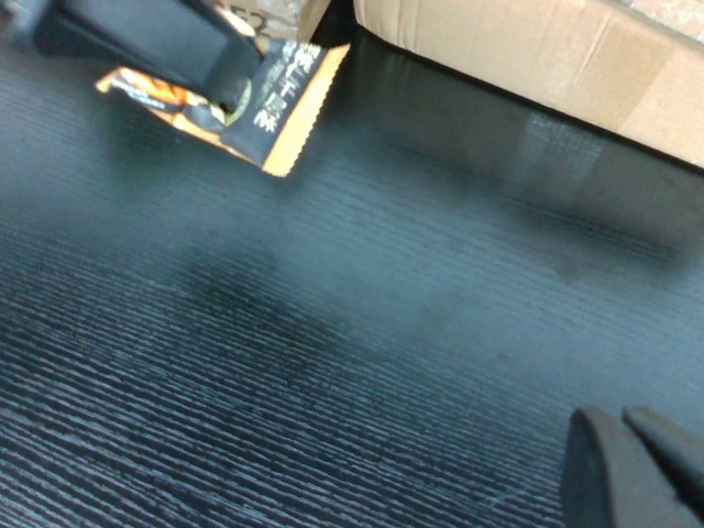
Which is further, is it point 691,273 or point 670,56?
point 691,273

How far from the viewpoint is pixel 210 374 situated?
35.8 cm

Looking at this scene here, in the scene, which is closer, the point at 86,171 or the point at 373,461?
the point at 373,461

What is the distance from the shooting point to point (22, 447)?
344 millimetres

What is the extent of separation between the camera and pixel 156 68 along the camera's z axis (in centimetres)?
21.8

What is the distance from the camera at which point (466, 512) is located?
0.335m

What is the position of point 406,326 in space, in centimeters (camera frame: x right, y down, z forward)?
(3.1, 2.6, 36.8)

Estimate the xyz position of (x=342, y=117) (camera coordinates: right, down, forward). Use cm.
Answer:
(-0.4, -10.0, 41.4)

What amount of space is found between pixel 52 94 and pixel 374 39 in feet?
0.672

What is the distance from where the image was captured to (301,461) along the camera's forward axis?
13.49 inches

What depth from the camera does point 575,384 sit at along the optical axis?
35.8cm

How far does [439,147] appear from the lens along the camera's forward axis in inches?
16.04

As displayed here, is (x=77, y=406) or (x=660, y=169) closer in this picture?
(x=77, y=406)

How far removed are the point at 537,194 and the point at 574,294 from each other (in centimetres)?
6.4

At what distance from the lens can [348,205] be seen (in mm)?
393

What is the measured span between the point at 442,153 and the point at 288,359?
0.156 m

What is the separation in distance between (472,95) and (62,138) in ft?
0.828

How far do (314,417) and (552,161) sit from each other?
0.209 meters

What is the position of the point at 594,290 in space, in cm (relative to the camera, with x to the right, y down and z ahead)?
(13.7, 0.7, 37.7)

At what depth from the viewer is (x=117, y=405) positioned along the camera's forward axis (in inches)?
13.81

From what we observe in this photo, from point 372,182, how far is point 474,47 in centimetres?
9.9
